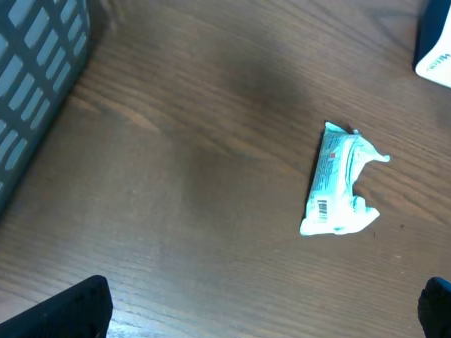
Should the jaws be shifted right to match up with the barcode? Yep
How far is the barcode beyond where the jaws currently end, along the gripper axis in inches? About 8.7 inches
